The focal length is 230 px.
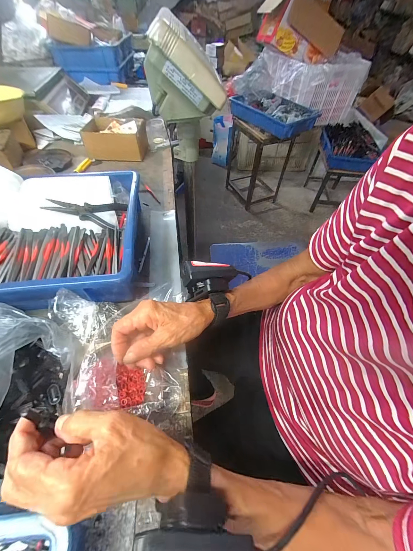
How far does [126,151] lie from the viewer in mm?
592

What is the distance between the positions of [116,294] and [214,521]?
26.9 centimetres

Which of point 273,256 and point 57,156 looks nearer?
point 57,156

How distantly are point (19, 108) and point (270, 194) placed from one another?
1.35 m

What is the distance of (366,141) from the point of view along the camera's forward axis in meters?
1.22

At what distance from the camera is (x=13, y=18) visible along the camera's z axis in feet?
2.80

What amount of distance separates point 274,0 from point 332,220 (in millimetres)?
1685

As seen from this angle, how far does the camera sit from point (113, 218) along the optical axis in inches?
17.69

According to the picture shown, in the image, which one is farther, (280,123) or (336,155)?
(336,155)

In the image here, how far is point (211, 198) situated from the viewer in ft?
5.21

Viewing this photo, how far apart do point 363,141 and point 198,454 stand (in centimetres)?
159.3

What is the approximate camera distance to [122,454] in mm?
160

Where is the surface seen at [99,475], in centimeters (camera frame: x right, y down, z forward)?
(-7.0, 13.1, 14.8)

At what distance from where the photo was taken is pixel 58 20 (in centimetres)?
85.1

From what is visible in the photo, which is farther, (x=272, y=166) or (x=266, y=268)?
(x=272, y=166)

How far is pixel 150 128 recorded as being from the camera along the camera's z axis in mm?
720

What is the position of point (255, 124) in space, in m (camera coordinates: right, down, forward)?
(0.254, -0.786, 1.179)

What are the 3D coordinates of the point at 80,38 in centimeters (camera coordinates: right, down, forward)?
(-49.9, -94.5, 89.8)

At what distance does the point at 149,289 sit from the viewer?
37.3 centimetres

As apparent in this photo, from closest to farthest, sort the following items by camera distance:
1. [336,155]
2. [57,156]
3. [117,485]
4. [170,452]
[117,485], [170,452], [57,156], [336,155]

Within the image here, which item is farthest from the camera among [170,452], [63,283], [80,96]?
[80,96]

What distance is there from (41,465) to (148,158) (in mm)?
665

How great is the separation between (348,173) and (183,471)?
5.261ft
